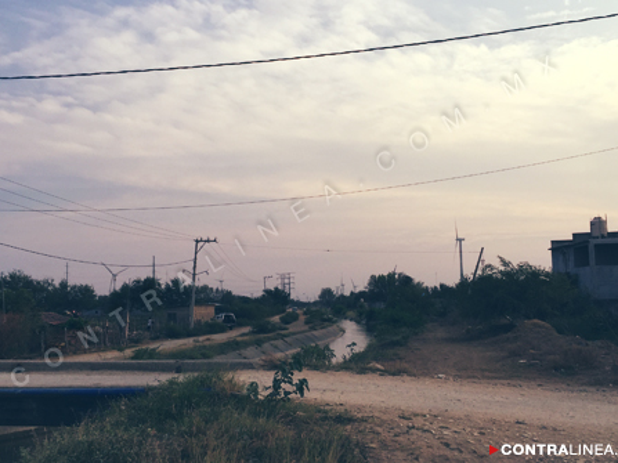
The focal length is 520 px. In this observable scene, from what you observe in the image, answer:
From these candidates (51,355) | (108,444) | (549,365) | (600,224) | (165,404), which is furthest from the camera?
(600,224)

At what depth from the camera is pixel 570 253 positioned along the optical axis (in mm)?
34800

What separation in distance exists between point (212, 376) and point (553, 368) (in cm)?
1005

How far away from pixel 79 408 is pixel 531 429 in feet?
32.1

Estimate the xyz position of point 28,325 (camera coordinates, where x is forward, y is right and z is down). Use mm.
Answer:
(29023, -16246, 5439)

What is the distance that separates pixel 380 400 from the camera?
11105 millimetres

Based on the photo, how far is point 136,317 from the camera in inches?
1963

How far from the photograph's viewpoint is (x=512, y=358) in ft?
58.6

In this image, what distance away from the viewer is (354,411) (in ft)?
31.6

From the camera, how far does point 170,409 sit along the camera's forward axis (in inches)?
359

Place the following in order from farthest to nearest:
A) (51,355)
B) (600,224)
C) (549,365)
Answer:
(600,224)
(51,355)
(549,365)

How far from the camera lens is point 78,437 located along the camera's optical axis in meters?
7.10

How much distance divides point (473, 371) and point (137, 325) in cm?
3564

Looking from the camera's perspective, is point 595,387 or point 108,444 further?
point 595,387

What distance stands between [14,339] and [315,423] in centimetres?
2600

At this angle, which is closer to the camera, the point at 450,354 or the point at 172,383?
the point at 172,383

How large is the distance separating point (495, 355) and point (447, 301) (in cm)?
3672

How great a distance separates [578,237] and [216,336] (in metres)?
30.5

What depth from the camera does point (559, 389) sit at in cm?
1258

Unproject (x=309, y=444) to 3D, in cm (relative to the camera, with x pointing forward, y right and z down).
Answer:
(708, -1, 292)

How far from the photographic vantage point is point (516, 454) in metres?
7.20

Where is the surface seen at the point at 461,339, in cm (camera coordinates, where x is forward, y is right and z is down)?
(2736, 790, 563)

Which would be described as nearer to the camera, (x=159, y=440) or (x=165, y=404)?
(x=159, y=440)
